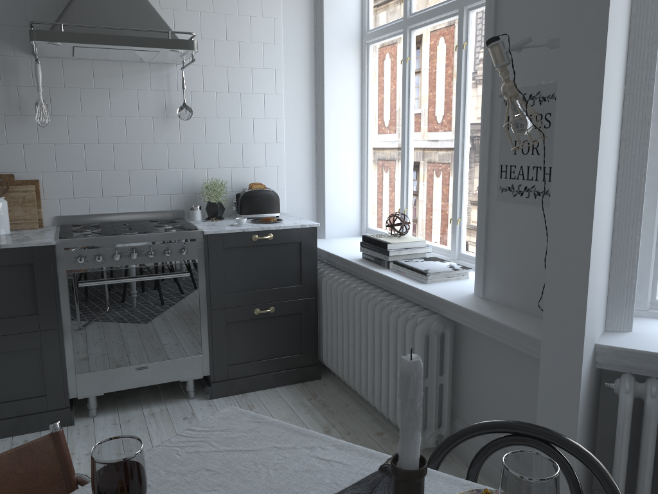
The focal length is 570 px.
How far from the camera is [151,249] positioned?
3.20 m

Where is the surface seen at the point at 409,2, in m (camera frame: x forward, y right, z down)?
(3.51, 0.50, -1.50)

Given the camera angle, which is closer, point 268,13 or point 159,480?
point 159,480

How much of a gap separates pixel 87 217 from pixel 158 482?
9.07 feet

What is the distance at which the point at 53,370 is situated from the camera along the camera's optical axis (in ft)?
10.1

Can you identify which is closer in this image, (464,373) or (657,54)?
(657,54)

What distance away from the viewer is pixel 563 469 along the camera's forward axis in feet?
3.91

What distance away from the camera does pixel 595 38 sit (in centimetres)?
167

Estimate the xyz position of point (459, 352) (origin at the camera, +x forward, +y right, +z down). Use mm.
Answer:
(2775, 634, 515)

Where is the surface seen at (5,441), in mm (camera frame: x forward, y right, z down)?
(2983, -1694, 1018)

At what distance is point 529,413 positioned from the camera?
2363mm

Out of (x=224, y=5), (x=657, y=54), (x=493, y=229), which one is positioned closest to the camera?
(x=657, y=54)

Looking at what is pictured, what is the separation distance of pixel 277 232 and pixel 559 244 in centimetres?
197

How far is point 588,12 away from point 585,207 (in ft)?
1.87

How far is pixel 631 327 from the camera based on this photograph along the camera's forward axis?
82.2 inches

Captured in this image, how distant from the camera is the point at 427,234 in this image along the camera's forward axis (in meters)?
3.57

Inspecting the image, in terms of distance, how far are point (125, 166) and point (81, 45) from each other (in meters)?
0.84

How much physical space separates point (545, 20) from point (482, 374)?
1514 mm

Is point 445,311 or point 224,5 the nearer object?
point 445,311

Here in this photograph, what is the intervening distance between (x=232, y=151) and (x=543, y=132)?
7.90 ft

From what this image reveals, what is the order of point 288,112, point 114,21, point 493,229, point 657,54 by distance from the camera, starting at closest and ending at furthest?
point 657,54 < point 493,229 < point 114,21 < point 288,112

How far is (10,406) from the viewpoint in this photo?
302 cm

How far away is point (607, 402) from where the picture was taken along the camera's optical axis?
216 cm
